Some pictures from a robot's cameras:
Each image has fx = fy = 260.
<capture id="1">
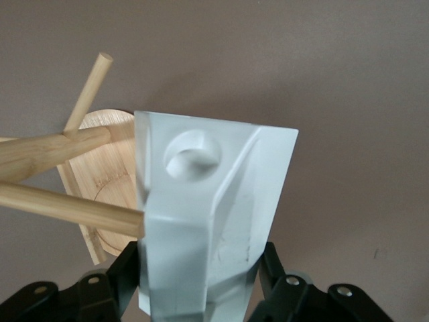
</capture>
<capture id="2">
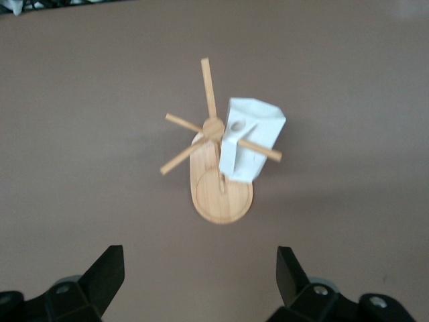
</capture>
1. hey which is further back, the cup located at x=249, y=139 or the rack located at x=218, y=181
The rack
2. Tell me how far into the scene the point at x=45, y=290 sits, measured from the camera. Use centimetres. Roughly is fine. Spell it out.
Sixty-two centimetres
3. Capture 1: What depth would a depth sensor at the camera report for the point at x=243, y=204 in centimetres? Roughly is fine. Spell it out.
Twelve centimetres
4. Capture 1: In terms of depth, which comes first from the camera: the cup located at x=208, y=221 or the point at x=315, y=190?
The cup located at x=208, y=221
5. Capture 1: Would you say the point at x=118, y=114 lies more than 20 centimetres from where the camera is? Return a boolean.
True
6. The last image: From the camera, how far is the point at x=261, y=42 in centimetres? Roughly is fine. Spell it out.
Fifty-eight centimetres
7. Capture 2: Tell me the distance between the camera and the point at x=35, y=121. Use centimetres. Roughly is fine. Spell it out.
Sixty centimetres
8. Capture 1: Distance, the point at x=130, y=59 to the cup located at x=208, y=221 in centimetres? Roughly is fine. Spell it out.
Thirty-two centimetres
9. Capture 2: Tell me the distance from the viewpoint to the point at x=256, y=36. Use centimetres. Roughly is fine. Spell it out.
Fifty-eight centimetres
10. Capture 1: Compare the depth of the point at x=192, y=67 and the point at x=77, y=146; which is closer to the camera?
The point at x=77, y=146
